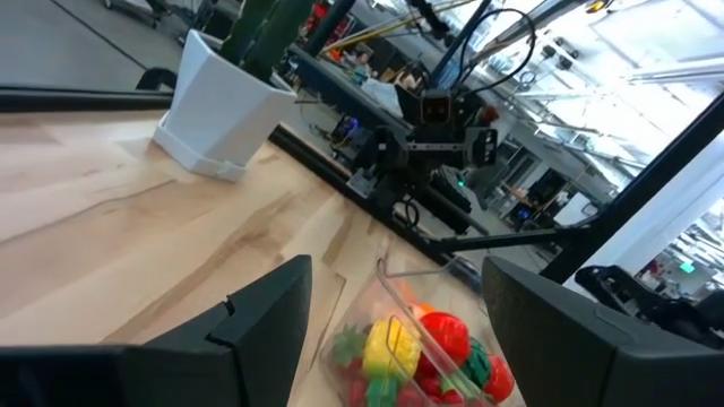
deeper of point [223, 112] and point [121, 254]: point [223, 112]
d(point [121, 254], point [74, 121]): 159 mm
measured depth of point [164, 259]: 268 mm
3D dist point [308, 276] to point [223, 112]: 333 mm
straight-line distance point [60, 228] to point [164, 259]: 65 mm
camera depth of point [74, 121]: 321 mm
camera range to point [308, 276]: 97 mm
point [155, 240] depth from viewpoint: 275 mm
